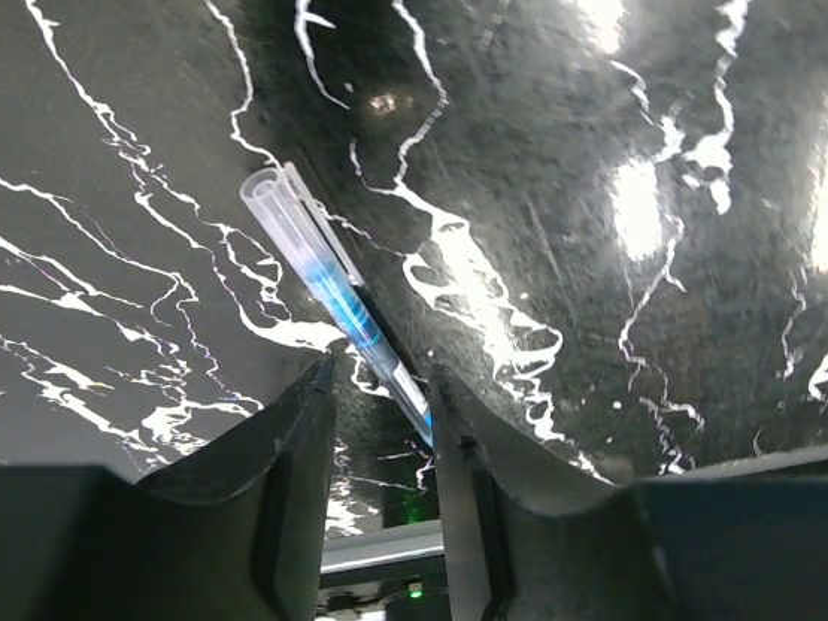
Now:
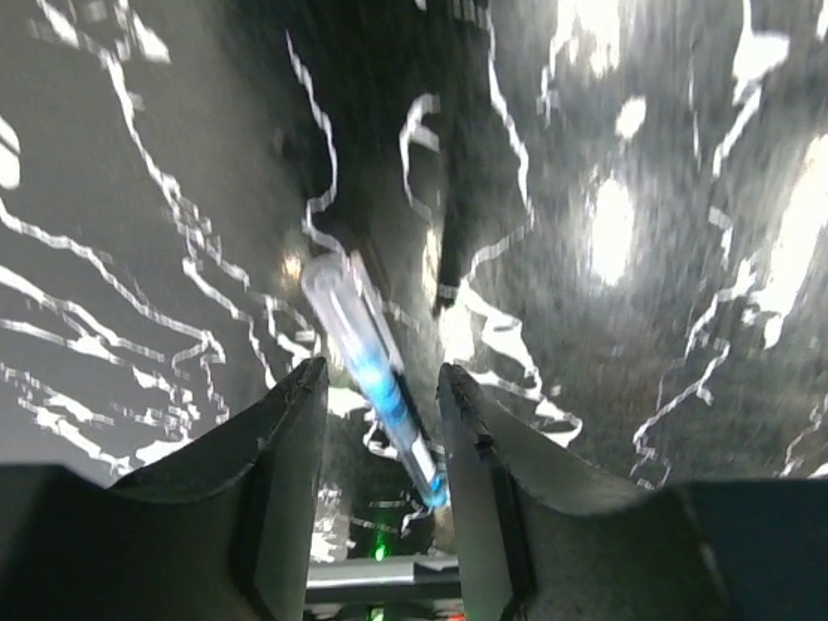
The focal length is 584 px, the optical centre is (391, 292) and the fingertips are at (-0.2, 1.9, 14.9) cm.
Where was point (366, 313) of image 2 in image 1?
[311, 223]
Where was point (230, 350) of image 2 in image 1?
[201, 289]
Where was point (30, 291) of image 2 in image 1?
[7, 248]
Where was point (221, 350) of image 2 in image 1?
[193, 291]
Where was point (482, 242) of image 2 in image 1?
[404, 132]
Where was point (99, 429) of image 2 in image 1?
[101, 396]
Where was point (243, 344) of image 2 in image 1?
[211, 280]
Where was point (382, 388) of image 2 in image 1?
[346, 304]
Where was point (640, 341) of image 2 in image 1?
[591, 227]
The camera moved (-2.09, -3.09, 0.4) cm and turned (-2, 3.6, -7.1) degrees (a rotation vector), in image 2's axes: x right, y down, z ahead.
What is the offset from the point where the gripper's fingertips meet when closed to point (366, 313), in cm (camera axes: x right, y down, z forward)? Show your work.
Match in image 1: (311, 223)
Lens distortion: small
Corrected for the turn = (311, 223) rotated by (2, -3.6, 7.1) degrees = (283, 190)
Shift in y = 190 - 313 = -123 px
Pixels from centre = 190 - 292 = -102 px
Depth = (focal length * move down - pixels from centre * move ahead) / shift = (584 * (-3.09) - (-102) * 0.4) / (-123) = (-1804.56 - (-40.8)) / (-123) = -1763.76 / (-123) = 14.3 cm
Right of the camera = (x - centre x) * depth / focal length = (366 - 391) * 14.3 / 584 = -0.6 cm
Down from the camera = (y - centre y) * depth / focal length = (313 - 292) * 14.3 / 584 = 0.5 cm
From the fingertips = (right, down, depth) - fingertips = (-0.6, 0.5, 14.3) - (-0.2, 1.9, 14.9) = (-0.4, -1.4, -0.6) cm
Between the fingers? maybe
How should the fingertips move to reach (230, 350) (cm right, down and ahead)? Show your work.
Match in image 1: (201, 289)
Lens distortion: small
Corrected for the turn = (201, 289) rotated by (2, -3.6, 7.1) degrees = (162, 242)
Shift in y = 242 - 350 = -108 px
Pixels from centre = 242 - 292 = -50 px
Depth = (focal length * move down - pixels from centre * move ahead) / shift = (584 * (-3.09) - (-50) * 0.4) / (-108) = (-1804.56 - (-20)) / (-108) = -1784.56 / (-108) = 16.5 cm
Right of the camera = (x - centre x) * depth / focal length = (230 - 391) * 16.5 / 584 = -4.5 cm
Down from the camera = (y - centre y) * depth / focal length = (350 - 292) * 16.5 / 584 = 1.6 cm
From the fingertips = (right, down, depth) - fingertips = (-4.5, 1.6, 16.5) - (-0.2, 1.9, 14.9) = (-4.3, -0.3, 1.6) cm
Between the fingers? maybe
